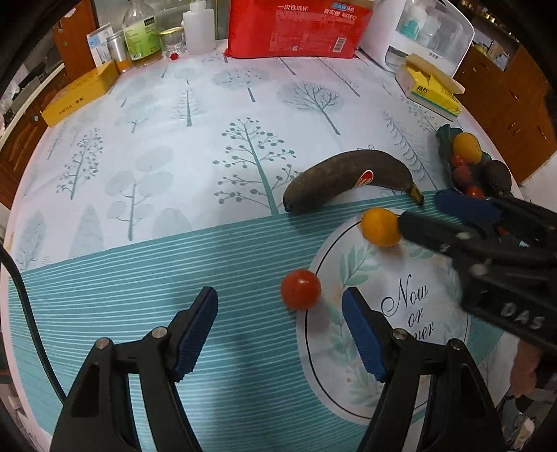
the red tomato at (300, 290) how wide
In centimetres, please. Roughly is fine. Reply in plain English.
The red tomato at (300, 290) is roughly 3 centimetres across.
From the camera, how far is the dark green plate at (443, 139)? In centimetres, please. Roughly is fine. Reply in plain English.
Relative to the camera, the dark green plate at (443, 139) sits at a depth of 22 centimetres.
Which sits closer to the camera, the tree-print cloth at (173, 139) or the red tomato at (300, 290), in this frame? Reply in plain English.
Measured from the camera, the closer of the tree-print cloth at (173, 139) and the red tomato at (300, 290) is the red tomato.
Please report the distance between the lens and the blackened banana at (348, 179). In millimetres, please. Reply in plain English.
From the viewpoint of this photo, the blackened banana at (348, 179) is 161 millimetres away.
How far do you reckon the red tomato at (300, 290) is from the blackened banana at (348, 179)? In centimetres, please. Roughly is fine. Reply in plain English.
Going straight from the red tomato at (300, 290) to the blackened banana at (348, 179) covers 10 centimetres.
